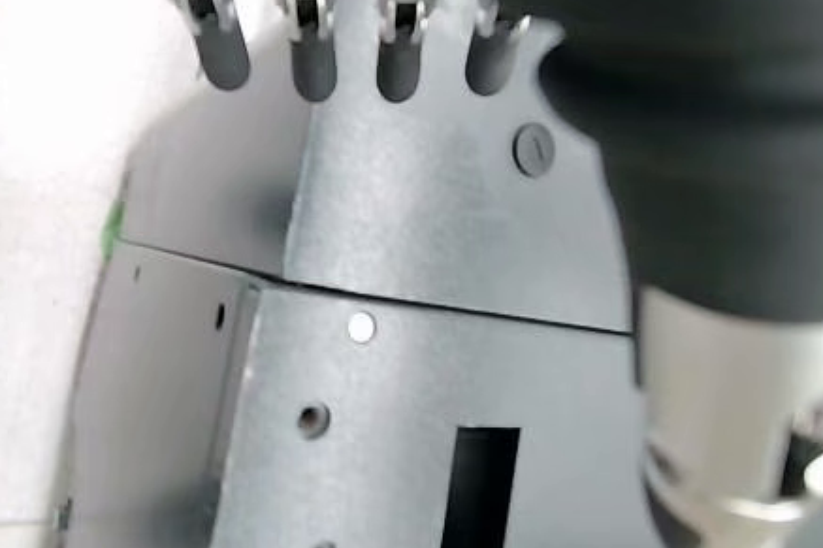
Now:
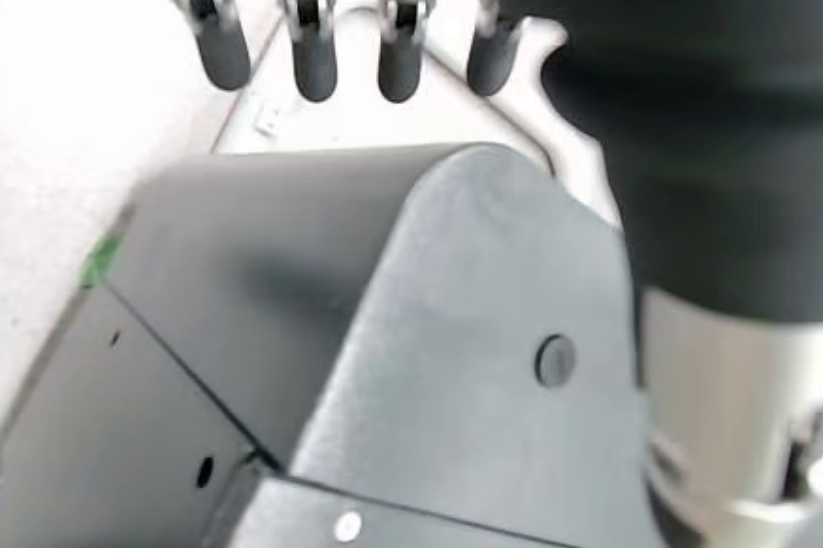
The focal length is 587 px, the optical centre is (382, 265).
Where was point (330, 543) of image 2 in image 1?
[347, 343]
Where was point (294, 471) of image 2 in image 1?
[294, 277]
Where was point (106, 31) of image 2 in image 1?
[56, 5]
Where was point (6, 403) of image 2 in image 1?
[67, 379]
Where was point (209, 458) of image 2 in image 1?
[222, 304]
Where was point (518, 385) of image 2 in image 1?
[499, 175]
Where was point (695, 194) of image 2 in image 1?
on the gripper
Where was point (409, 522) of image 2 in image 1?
[420, 318]
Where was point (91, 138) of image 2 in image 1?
[72, 114]
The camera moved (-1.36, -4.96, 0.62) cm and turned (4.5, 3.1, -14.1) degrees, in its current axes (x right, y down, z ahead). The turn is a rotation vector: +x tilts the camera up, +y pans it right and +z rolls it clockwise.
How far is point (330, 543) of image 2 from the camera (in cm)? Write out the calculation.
Match in image 1: (347, 343)
Lens distortion: small
With the camera's turn undone = (347, 343) rotated by (-4.5, -3.1, 14.1) degrees = (291, 376)
Parallax in y = 376 − 543 = -167 px
Pixels from centre = 376 − 265 = 111 px
Depth = (focal length × move down − pixels from centre × move ahead) / parallax = (587 × (-4.96) − 111 × 0.62) / (-167) = (-2911.52 − 68.82) / (-167) = -2980.34 / (-167) = 17.8 cm
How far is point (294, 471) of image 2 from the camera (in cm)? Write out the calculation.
Match in image 1: (294, 277)
Lens distortion: small
With the camera's turn undone = (294, 277) rotated by (-4.5, -3.1, 14.1) degrees = (255, 297)
Parallax in y = 297 − 471 = -174 px
Pixels from centre = 297 − 265 = 32 px
Depth = (focal length × move down − pixels from centre × move ahead) / parallax = (587 × (-4.96) − 32 × 0.62) / (-174) = (-2911.52 − 19.84) / (-174) = -2931.36 / (-174) = 16.8 cm
